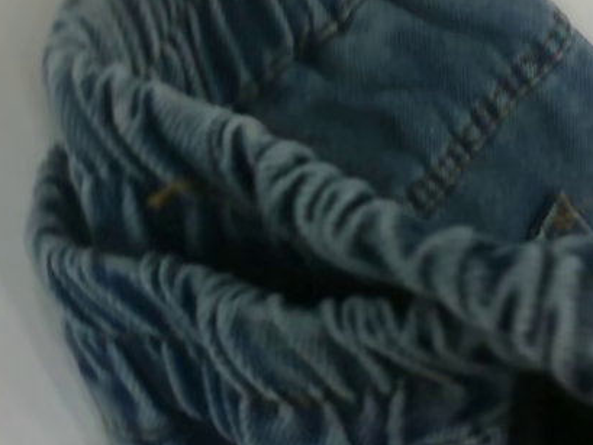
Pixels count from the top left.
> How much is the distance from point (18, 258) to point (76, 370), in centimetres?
2.8 centimetres
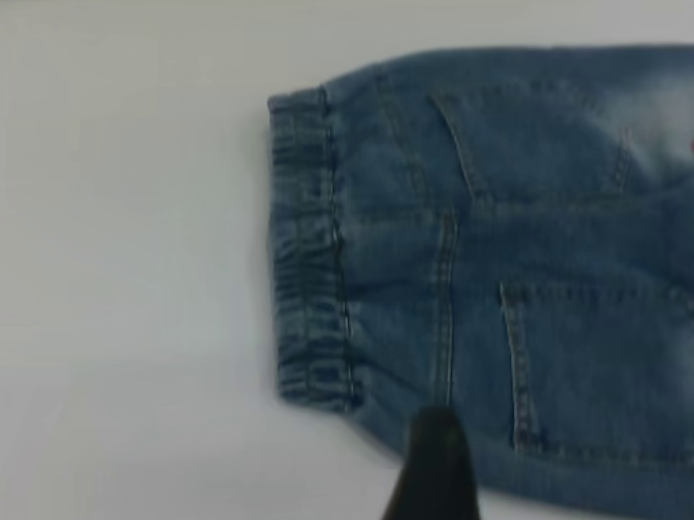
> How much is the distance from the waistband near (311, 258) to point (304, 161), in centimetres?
8.6 centimetres
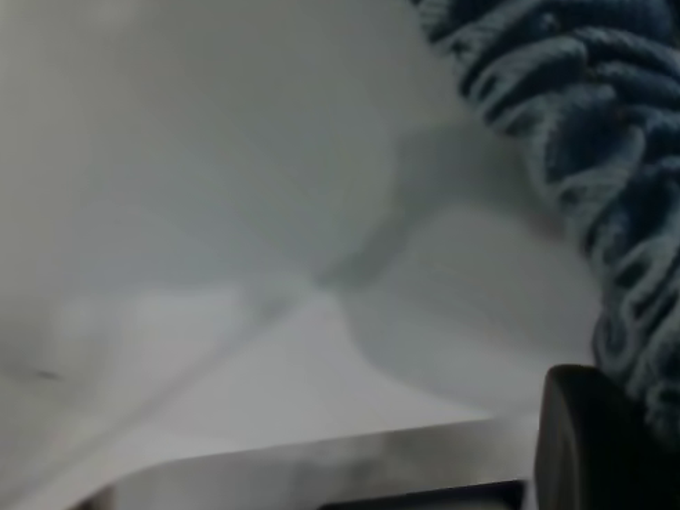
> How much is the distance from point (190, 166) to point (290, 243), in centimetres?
3.8 centimetres
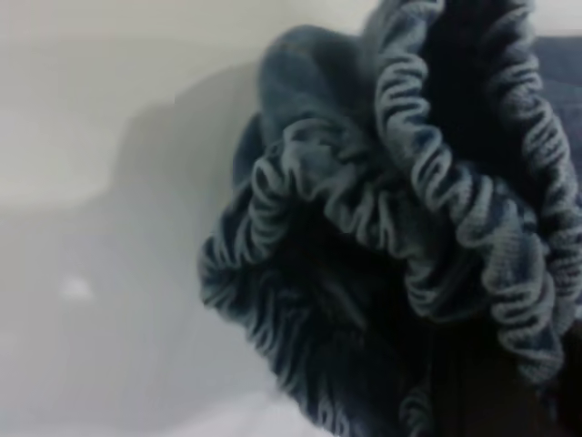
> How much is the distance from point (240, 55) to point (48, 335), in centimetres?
15.9 centimetres
